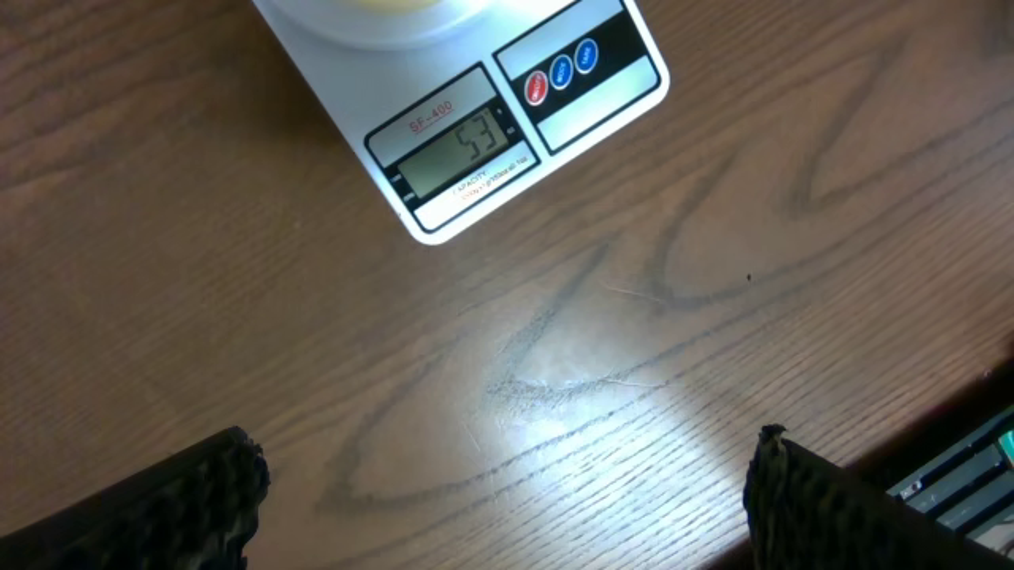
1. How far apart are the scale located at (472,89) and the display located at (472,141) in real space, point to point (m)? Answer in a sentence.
The straight-line distance between the scale located at (472,89) and the display located at (472,141) is 0.024 meters.
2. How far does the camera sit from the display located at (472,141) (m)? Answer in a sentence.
Along the camera's viewing axis, the display located at (472,141) is 0.248 meters out.
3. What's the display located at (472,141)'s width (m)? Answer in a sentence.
A gripper closing on the display located at (472,141) needs an opening of about 0.020 meters.
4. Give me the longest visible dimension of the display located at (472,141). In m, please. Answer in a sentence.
The longest side of the display located at (472,141) is approximately 0.050 meters.
